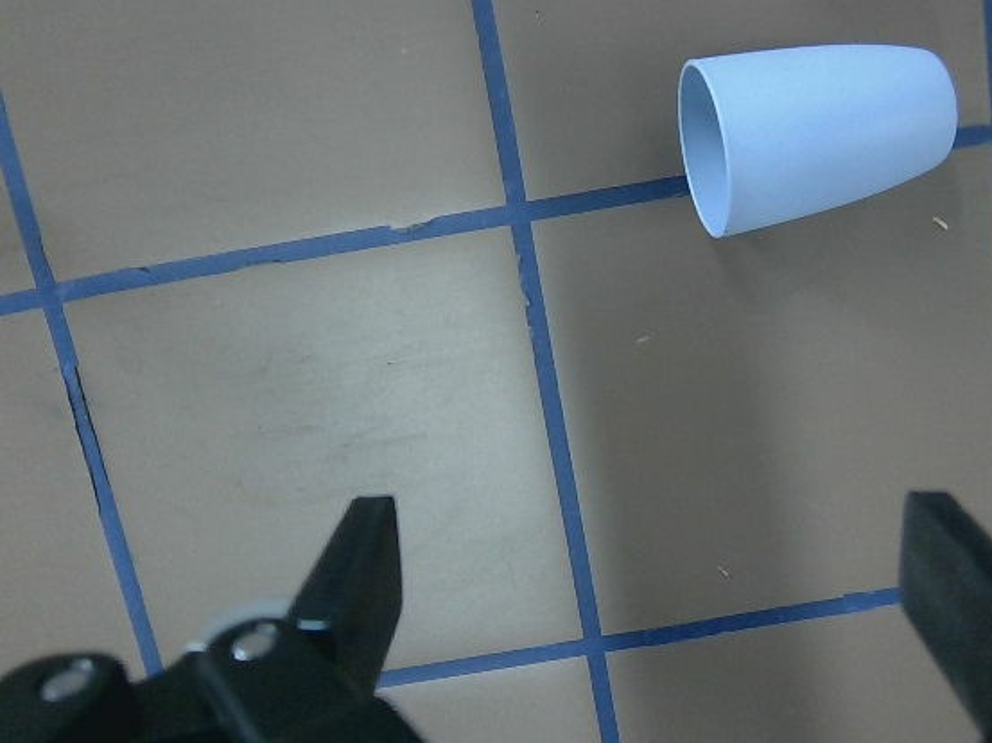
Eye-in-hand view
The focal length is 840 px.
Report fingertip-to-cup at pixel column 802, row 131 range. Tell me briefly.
Around 22.1 centimeters, I'd say.
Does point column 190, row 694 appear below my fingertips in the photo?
Yes.
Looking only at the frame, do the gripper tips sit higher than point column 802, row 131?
No.
